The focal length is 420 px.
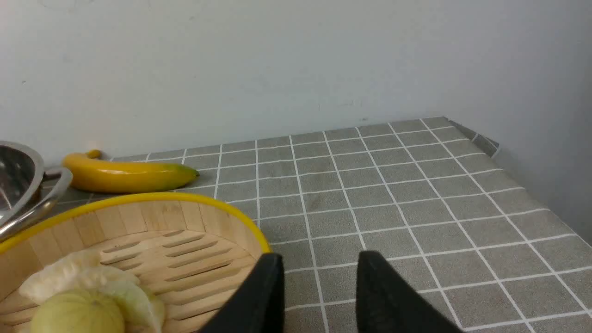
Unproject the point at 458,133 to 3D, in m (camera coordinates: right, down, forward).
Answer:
(0.203, -0.054, 0.556)

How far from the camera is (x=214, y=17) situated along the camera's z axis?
0.500 meters

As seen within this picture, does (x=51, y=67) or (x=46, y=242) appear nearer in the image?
(x=46, y=242)

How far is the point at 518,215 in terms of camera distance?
1.327 feet

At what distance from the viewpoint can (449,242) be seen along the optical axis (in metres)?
0.378

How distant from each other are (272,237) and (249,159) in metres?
0.161

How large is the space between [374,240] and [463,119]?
31.1 cm

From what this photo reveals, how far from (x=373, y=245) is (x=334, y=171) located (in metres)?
0.135

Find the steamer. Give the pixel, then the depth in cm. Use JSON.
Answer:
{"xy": [139, 217], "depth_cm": 37.4}

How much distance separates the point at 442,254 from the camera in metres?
0.365

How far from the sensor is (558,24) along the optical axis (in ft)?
1.801

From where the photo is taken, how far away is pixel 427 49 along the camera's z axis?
1.793ft

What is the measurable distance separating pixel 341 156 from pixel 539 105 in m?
0.318

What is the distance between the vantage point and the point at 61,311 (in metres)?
0.249

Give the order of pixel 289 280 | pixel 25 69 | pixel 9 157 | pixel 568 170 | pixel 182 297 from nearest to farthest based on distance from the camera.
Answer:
pixel 182 297, pixel 289 280, pixel 9 157, pixel 25 69, pixel 568 170

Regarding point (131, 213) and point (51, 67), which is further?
point (51, 67)

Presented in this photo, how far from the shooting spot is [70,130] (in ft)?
1.794

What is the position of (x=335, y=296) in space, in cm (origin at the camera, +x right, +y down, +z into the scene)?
(2.4, 9.7, 33.3)
